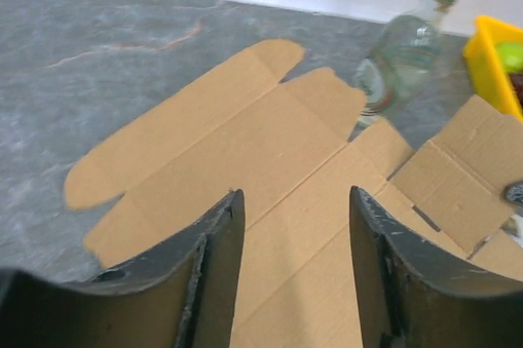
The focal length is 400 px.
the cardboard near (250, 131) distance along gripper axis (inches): 7
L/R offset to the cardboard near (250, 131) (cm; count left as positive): 5
